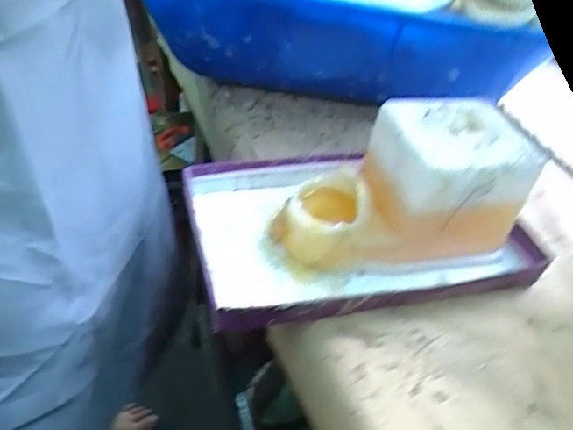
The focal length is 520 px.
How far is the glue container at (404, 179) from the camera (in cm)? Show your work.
Endpoints: (286, 199), (527, 197)
Real size: about 21.9 cm
Apparent size = sqrt((527 - 286)^2 + (199 - 197)^2) = 241 px
Distance from the camera = focal length * real size / apparent size = 520 * 21.9 / 241 = 47.3 cm
